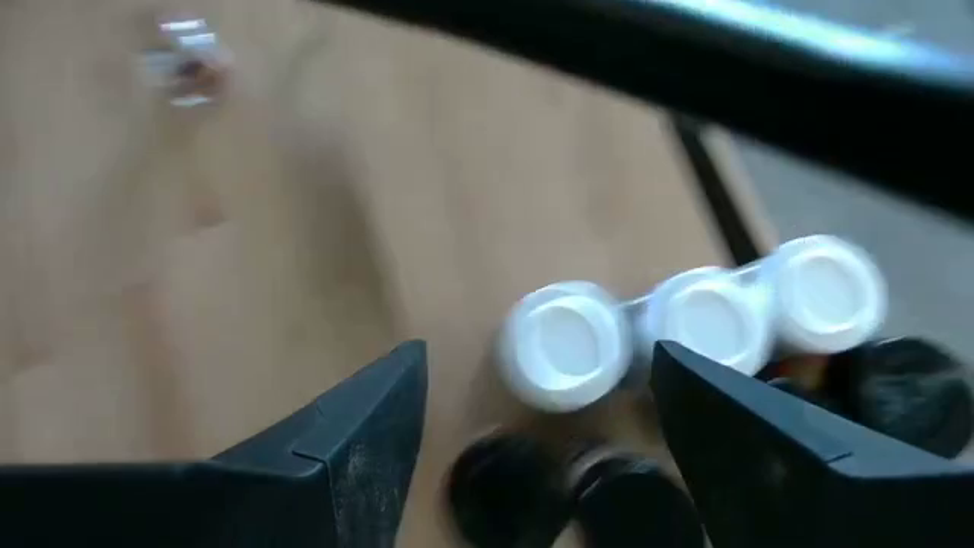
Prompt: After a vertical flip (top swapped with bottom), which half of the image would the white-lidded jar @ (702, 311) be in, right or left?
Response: right

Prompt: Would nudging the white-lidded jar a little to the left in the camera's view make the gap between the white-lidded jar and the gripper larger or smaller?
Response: smaller

